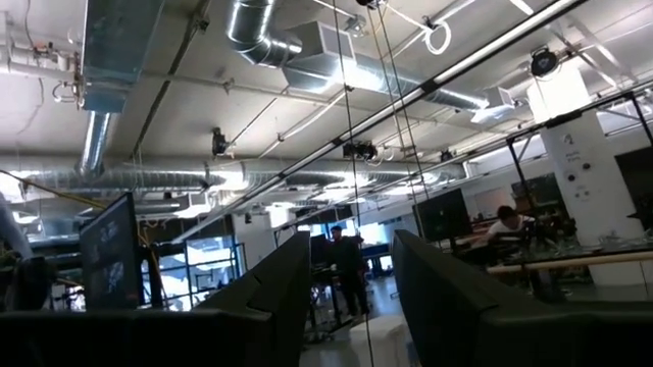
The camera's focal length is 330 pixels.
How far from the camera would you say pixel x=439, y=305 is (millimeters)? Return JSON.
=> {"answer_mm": 73}
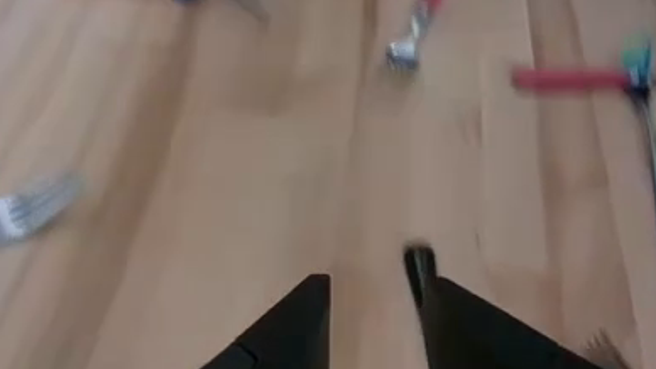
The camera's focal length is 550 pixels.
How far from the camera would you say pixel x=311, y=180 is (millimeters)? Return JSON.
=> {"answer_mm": 347}
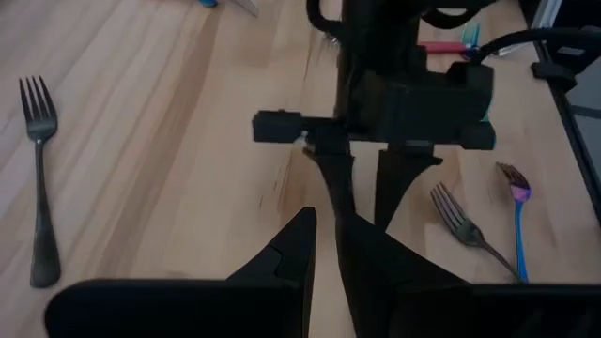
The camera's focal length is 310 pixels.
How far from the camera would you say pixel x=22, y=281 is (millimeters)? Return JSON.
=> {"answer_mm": 233}
